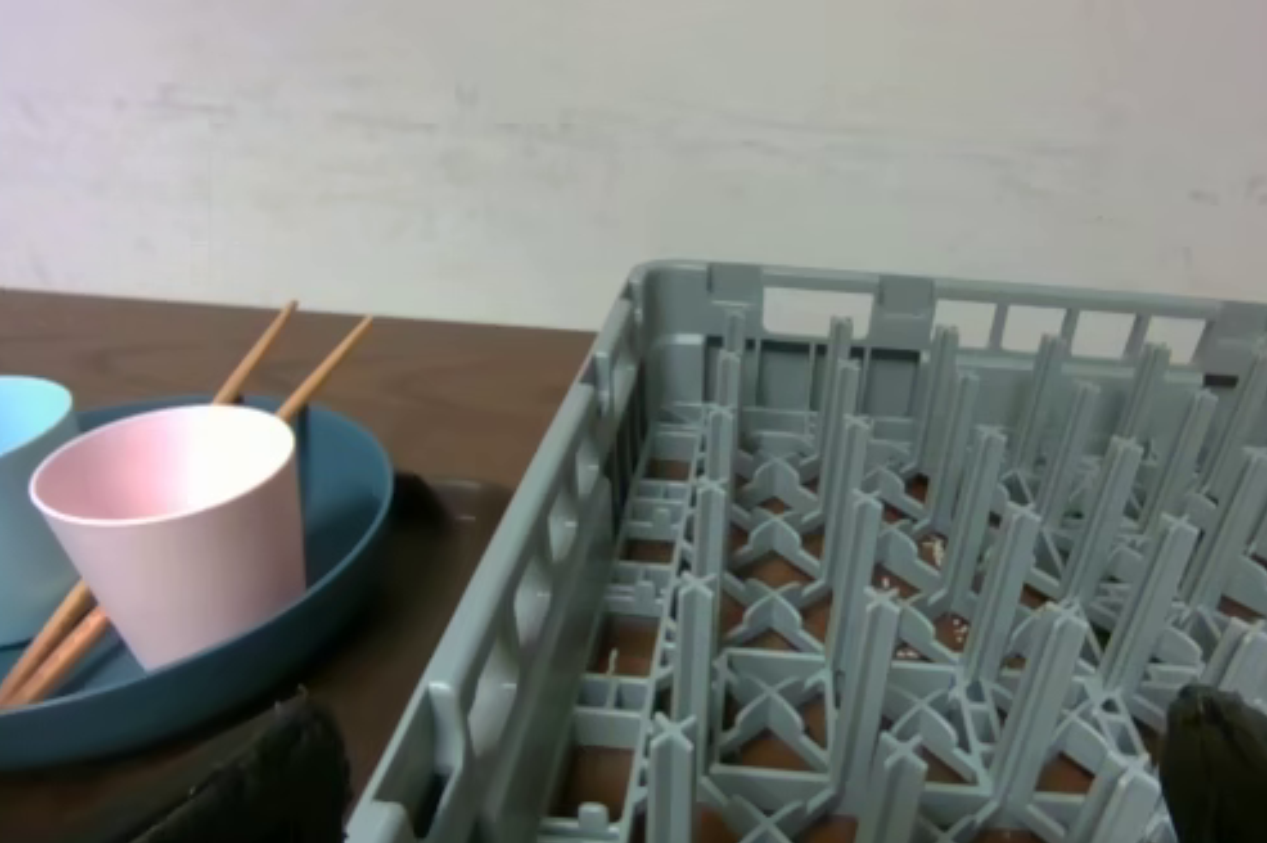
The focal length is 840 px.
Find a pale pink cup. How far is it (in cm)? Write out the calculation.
Location: (163, 492)
Endpoints: (138, 416), (245, 630)
Size in the image = sqrt((245 - 138)^2 + (630 - 416)^2) = 239 px
True size ≈ 8.8 cm
Depth = focal length * true size / size in the image = 840 * 8.8 / 239 = 30.9 cm
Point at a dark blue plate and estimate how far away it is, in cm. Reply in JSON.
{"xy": [116, 708], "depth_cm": 24.9}
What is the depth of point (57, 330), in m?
0.569
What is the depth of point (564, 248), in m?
0.588
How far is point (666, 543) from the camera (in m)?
0.387
